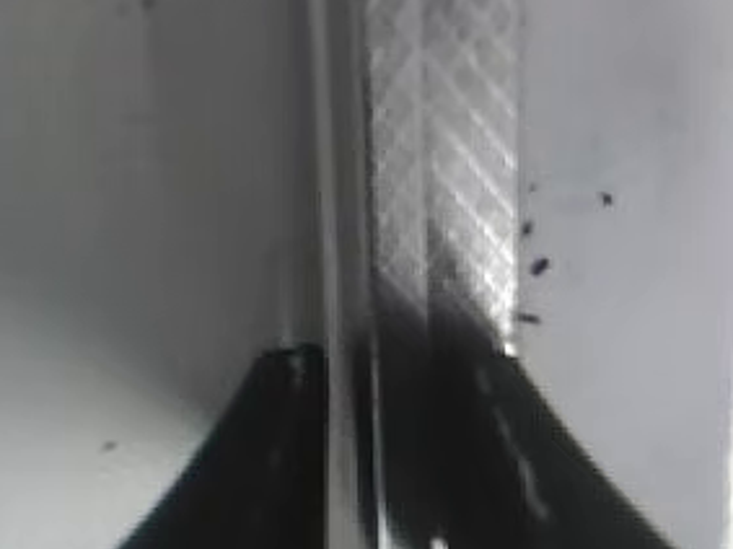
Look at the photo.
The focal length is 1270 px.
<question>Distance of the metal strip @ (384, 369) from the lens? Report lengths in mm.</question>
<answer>113</answer>
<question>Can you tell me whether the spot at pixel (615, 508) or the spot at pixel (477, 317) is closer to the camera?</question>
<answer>spot at pixel (615, 508)</answer>
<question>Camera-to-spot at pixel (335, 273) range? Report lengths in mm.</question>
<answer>114</answer>
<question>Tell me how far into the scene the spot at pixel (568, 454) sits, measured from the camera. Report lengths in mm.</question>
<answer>98</answer>
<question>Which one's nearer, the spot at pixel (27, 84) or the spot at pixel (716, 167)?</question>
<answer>spot at pixel (27, 84)</answer>
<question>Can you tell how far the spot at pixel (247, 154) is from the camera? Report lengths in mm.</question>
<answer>111</answer>
